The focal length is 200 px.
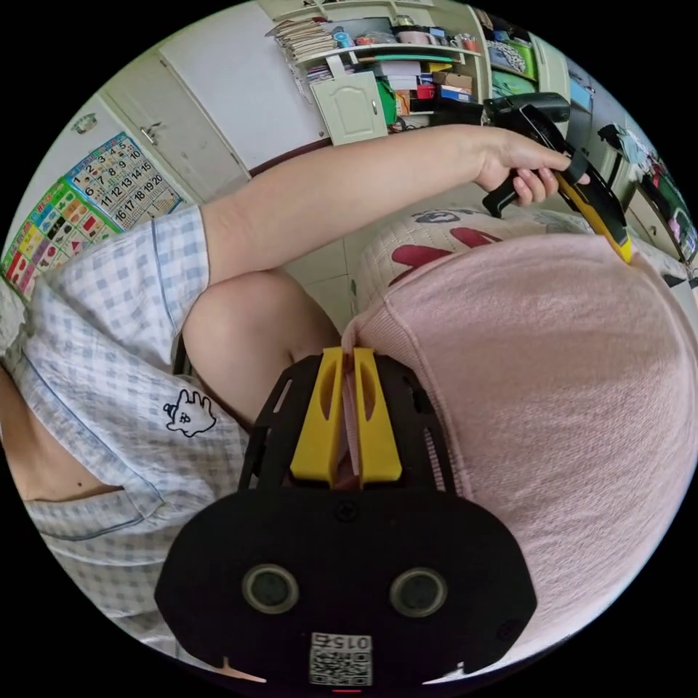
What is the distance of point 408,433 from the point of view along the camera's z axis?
0.070 m

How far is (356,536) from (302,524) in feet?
0.045

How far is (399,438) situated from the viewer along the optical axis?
6.9cm

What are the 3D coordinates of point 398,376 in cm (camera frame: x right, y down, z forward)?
(2.3, 1.2, 9.6)

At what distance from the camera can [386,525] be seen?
4.0 centimetres

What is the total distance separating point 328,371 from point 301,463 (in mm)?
50

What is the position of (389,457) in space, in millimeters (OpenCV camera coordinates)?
(13, 36, 63)

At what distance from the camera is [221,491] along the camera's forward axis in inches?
6.08

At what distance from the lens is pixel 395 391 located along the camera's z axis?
0.089m

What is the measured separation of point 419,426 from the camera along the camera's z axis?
7.3 cm

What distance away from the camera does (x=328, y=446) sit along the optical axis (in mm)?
67

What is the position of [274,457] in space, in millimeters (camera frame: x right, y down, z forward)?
(-26, 36, 62)

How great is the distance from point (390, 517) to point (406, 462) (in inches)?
0.85

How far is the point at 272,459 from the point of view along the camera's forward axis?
6.1 cm

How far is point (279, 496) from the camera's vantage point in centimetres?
4.6

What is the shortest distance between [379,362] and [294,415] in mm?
51
